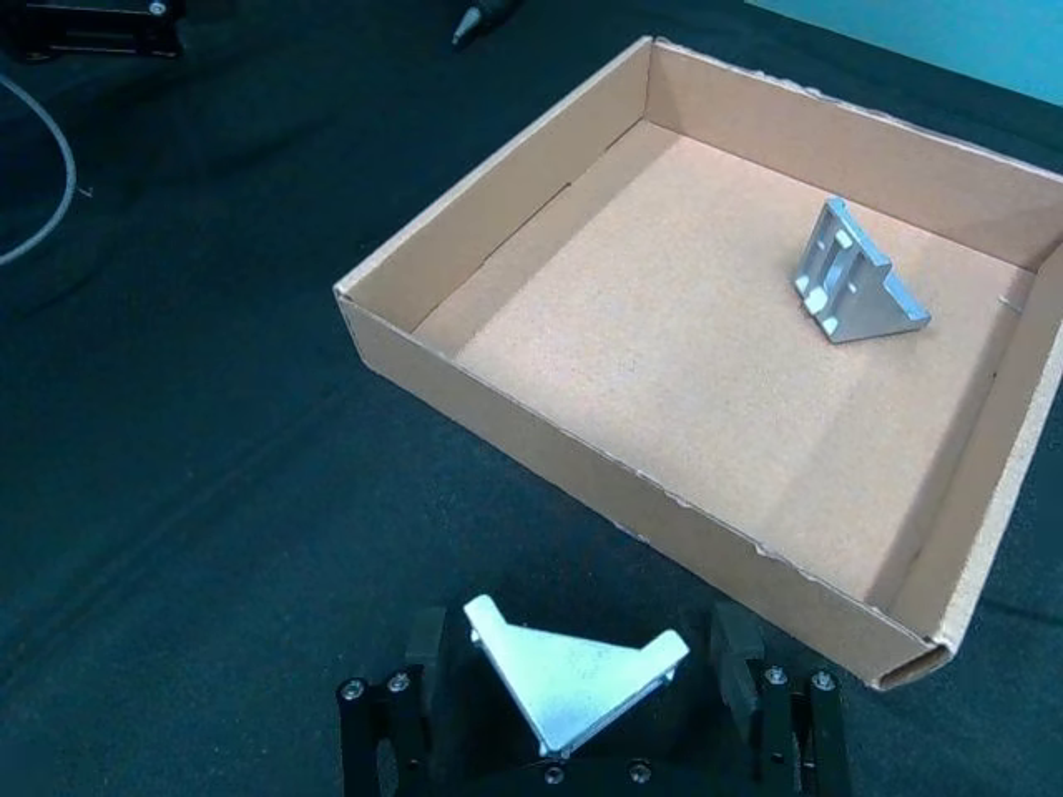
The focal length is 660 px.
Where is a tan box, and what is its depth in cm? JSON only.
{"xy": [592, 306], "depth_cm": 26.0}
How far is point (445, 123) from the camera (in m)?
0.338
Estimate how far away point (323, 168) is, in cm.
31.7
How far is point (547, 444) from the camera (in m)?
0.196
